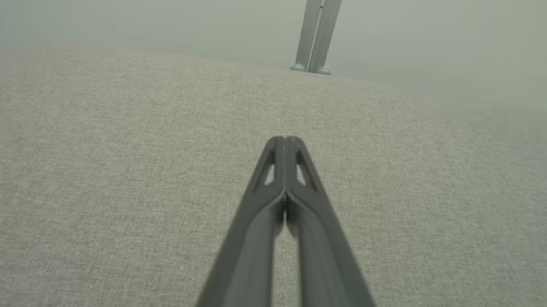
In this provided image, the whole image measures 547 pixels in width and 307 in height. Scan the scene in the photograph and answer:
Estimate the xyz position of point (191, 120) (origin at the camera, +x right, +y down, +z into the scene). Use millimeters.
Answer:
(-79, -32, 291)

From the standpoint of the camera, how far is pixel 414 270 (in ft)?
0.68

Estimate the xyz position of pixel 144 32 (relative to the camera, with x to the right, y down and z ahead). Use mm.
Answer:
(-301, -285, 689)

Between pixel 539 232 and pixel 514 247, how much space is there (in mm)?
38

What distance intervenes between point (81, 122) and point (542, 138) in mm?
523

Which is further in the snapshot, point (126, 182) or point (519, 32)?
point (519, 32)

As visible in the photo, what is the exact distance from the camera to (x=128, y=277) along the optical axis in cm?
17.9

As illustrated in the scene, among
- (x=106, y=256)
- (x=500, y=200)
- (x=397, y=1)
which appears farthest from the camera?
(x=397, y=1)

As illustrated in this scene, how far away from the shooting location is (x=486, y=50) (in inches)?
29.14

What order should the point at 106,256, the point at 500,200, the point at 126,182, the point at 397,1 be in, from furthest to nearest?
the point at 397,1 → the point at 500,200 → the point at 126,182 → the point at 106,256

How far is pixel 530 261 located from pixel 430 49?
0.65m

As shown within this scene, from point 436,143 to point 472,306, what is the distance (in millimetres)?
171

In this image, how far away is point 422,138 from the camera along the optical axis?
32.2cm

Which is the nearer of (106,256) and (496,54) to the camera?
(106,256)

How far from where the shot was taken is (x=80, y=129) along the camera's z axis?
26.2 cm

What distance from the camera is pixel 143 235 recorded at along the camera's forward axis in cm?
19.8

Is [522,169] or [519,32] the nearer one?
[522,169]

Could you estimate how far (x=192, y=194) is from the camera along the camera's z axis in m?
0.23

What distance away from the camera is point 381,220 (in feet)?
0.76

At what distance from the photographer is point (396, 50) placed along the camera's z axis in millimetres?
738

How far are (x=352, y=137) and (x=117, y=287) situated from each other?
230 millimetres

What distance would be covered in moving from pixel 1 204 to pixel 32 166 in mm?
36

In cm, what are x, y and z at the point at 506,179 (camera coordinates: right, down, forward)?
(22.5, 2.5, 29.0)
